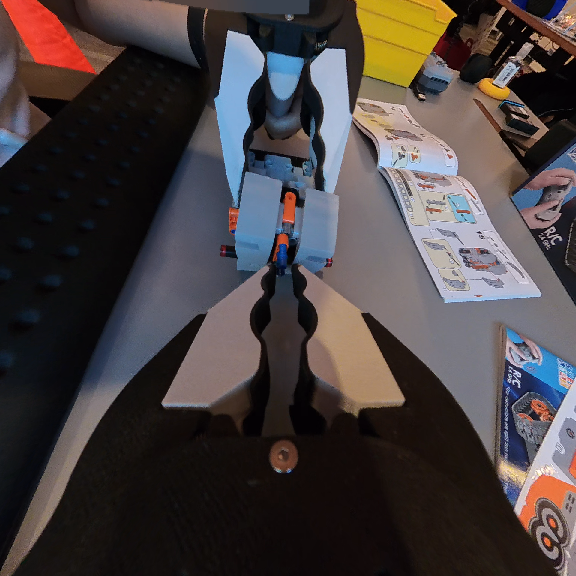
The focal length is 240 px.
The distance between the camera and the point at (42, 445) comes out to 11 centimeters.
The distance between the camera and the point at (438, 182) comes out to 30 centimeters.
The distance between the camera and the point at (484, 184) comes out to 34 centimeters.
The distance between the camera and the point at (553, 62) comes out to 154 centimeters.
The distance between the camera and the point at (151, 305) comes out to 16 centimeters.
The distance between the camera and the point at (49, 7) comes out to 25 centimeters.
